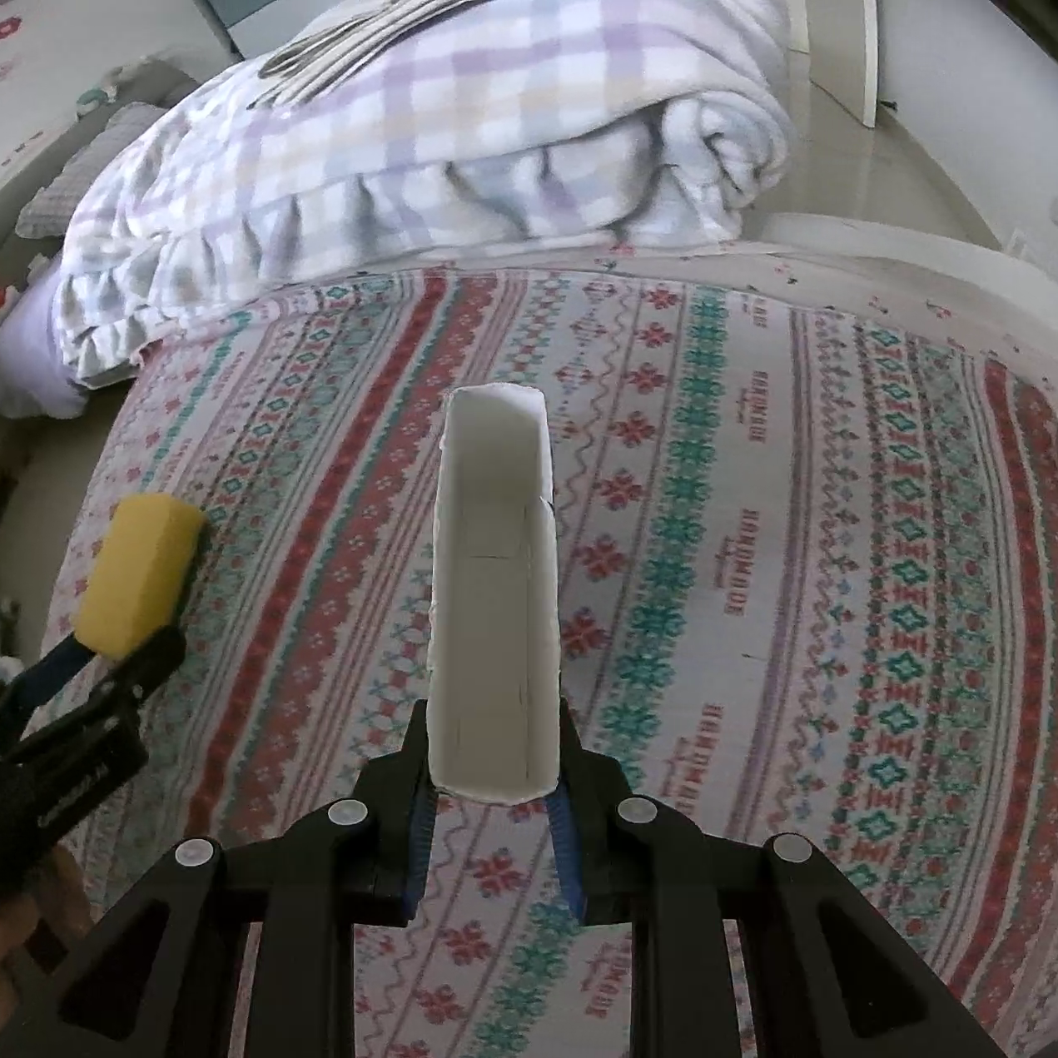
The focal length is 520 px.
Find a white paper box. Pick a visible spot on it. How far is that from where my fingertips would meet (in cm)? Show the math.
Where the fingertips would meet: pixel (496, 726), depth ≈ 12.9 cm
White paper box: pixel (495, 651), depth ≈ 8.8 cm
Ahead = object depth - fingertip depth = 8.8 - 12.9 = -4.1 cm
Right of the fingertips ≈ 0.0 cm
Down from the fingertips ≈ -2.5 cm
Total distance = sqrt(ahead^2 + right^2 + down^2) = sqrt((-4.1)^2 + 0.0^2 + (-2.5)^2) = 4.8 cm
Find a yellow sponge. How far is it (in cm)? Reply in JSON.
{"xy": [144, 560], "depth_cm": 20.2}
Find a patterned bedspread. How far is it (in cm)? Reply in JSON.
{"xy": [837, 617], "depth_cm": 14.5}
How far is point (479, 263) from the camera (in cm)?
24.3
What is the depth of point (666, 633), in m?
0.162
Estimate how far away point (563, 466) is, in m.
0.195
